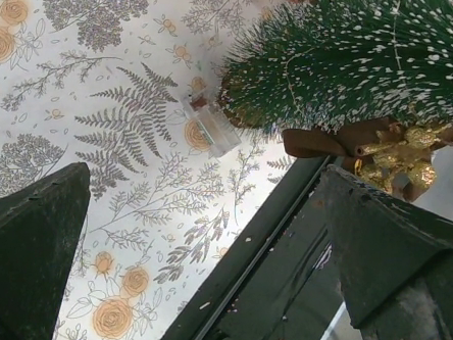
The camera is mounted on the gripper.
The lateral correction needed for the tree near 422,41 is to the right.
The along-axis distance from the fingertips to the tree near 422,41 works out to 4.5 cm.
